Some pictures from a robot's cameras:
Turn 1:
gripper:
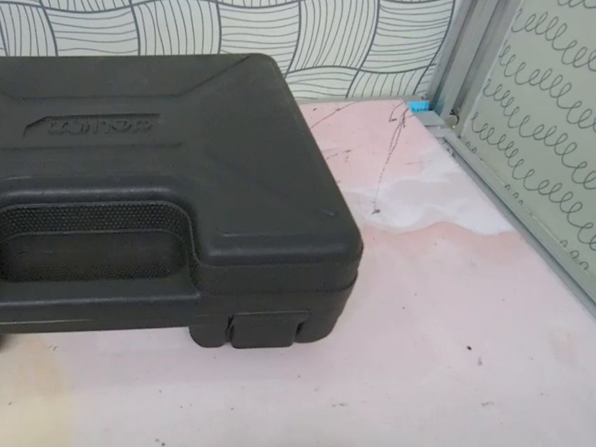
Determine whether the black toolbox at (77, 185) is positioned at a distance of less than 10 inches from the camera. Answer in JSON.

{"estimate": true}

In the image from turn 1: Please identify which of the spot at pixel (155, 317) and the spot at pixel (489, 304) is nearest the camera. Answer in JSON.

{"estimate": "spot at pixel (155, 317)"}

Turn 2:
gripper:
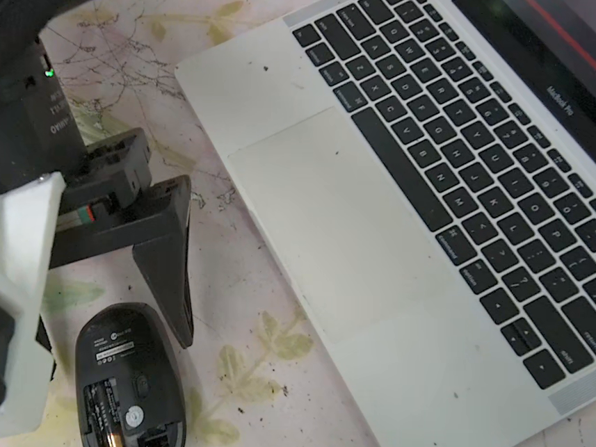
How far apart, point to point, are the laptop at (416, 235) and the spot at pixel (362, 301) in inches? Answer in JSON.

{"estimate_in": 2.2}

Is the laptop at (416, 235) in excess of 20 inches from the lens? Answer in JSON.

{"estimate": false}

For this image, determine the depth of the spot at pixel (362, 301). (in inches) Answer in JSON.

{"estimate_in": 11.7}

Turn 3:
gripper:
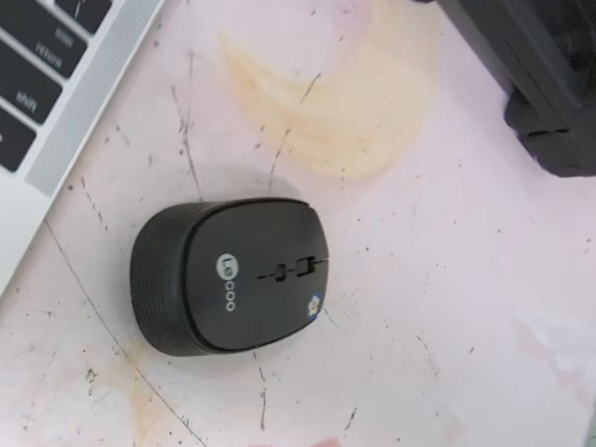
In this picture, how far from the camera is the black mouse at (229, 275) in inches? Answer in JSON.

{"estimate_in": 7.1}

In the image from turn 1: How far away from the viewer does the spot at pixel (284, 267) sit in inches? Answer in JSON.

{"estimate_in": 7.6}

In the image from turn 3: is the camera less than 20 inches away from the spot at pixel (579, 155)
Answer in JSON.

{"estimate": true}

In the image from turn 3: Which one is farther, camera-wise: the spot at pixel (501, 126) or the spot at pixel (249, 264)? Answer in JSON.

{"estimate": "spot at pixel (501, 126)"}

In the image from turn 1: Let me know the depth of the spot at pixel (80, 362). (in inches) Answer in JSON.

{"estimate_in": 7.8}

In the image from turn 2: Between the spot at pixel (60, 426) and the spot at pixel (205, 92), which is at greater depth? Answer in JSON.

{"estimate": "spot at pixel (205, 92)"}

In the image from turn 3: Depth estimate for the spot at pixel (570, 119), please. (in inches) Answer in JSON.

{"estimate_in": 12.7}

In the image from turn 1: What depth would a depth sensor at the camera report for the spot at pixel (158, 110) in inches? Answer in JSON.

{"estimate_in": 9.9}

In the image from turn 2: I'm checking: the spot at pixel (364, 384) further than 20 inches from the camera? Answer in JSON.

{"estimate": false}

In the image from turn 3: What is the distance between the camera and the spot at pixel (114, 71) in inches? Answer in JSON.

{"estimate_in": 6.9}

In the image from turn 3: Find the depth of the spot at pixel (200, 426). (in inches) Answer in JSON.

{"estimate_in": 7.9}

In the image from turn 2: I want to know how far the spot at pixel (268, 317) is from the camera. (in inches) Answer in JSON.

{"estimate_in": 11.6}

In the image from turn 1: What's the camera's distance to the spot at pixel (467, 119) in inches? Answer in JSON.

{"estimate_in": 20.0}

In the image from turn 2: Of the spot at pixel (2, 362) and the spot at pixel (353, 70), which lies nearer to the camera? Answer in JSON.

{"estimate": "spot at pixel (2, 362)"}

